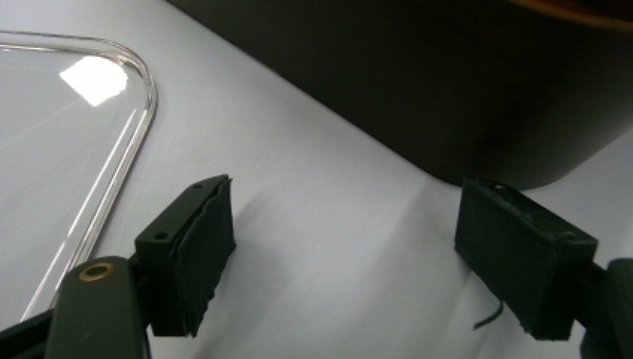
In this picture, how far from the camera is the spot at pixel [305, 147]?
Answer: Looks like 12.0cm.
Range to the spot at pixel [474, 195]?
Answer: That's 8.2cm.
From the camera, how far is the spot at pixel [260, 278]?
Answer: The depth is 9.8cm.
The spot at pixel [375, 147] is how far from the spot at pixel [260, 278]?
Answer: About 6.1cm apart.
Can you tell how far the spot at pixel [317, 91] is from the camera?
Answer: Around 12.5cm.
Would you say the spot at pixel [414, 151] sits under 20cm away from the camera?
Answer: Yes.
